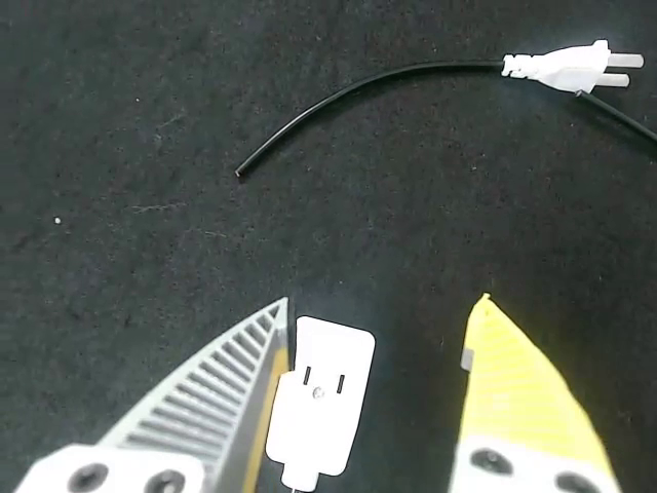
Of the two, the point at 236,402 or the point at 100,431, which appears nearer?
the point at 236,402

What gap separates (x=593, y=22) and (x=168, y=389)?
23.5cm

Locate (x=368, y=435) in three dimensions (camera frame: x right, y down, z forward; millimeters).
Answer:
(19, 72, 174)

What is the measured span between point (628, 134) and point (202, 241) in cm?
18.8

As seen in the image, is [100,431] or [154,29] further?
[154,29]

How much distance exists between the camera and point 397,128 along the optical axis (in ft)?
0.647

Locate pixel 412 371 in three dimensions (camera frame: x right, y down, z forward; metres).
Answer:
(0.036, 0.050, 0.179)

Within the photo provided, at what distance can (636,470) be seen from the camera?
17.7cm

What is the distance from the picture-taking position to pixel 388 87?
0.200m

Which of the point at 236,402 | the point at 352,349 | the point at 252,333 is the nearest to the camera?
the point at 236,402

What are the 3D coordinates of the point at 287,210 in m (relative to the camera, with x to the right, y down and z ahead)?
(-0.012, -0.012, 0.188)

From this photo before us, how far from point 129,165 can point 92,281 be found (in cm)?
4.8

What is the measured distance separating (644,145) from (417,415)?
152mm

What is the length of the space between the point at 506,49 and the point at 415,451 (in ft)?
0.566

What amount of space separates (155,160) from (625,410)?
0.687ft

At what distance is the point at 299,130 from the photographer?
19.4 centimetres

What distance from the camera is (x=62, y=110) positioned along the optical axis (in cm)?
18.9

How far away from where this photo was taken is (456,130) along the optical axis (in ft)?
0.652

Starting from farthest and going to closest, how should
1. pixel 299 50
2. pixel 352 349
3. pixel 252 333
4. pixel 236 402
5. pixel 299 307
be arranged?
1. pixel 299 50
2. pixel 299 307
3. pixel 352 349
4. pixel 252 333
5. pixel 236 402

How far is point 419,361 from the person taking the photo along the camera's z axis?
18.0 cm

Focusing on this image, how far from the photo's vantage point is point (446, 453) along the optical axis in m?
0.174

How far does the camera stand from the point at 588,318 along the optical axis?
0.614 ft

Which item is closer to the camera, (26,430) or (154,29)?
(26,430)
